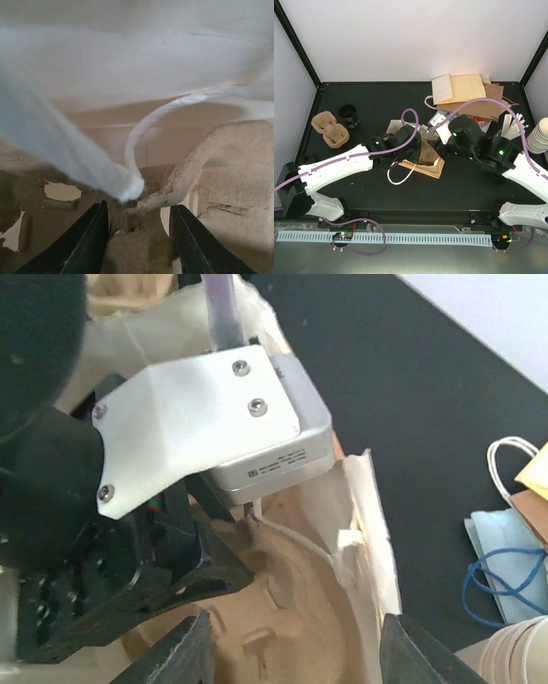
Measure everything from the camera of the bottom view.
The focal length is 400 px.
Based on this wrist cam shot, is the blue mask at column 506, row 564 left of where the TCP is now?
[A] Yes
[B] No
[B] No
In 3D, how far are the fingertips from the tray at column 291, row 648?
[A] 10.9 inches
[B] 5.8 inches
[B] 5.8 inches
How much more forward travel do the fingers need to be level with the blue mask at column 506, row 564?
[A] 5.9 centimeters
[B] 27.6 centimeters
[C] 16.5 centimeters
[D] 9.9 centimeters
[B] 27.6 centimeters
